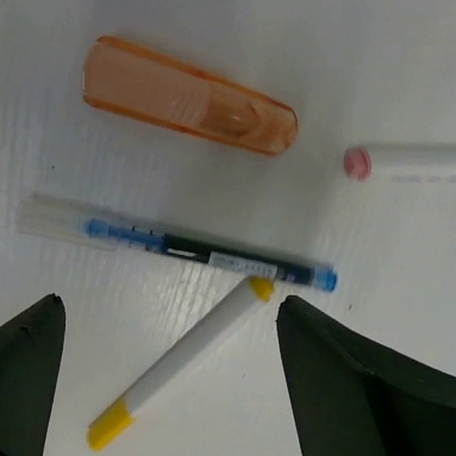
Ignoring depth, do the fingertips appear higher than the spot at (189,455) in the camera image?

Yes

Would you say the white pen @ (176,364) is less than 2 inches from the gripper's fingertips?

No

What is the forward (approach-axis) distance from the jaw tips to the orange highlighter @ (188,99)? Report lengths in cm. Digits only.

7.7

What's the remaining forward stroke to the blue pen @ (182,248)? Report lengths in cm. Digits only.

4.9

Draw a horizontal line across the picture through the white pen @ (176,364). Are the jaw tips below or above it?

Above

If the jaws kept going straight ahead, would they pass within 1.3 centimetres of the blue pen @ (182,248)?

No

